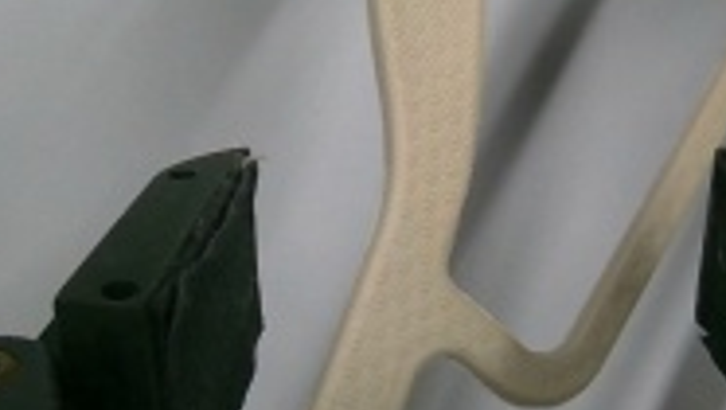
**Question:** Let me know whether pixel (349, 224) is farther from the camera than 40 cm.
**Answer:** Nope

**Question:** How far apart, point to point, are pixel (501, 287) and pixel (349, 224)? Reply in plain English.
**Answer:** Pixel (501, 287) and pixel (349, 224) sit about 3.1 cm from each other.

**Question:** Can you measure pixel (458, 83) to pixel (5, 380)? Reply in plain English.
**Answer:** distance from pixel (458, 83) to pixel (5, 380) is roughly 5.8 cm

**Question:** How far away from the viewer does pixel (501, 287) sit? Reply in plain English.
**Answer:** The camera sees pixel (501, 287) at a depth of 15.9 cm.

